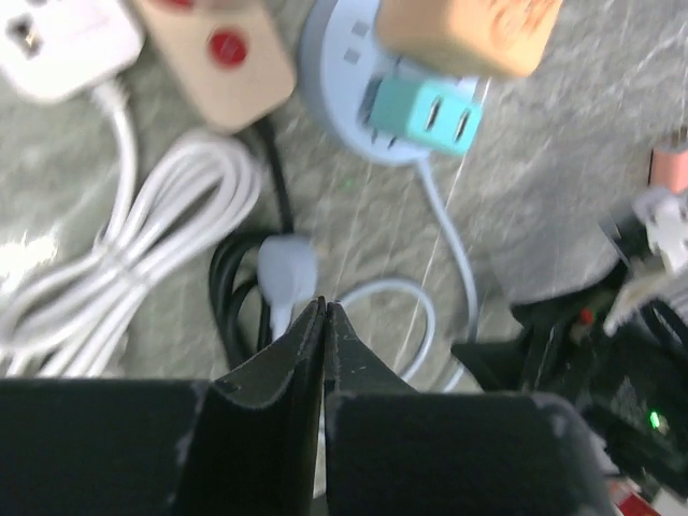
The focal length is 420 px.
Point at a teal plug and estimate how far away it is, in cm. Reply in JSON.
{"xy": [421, 112], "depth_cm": 18.3}
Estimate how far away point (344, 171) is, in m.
0.259
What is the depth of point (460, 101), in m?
0.188
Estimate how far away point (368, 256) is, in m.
0.293
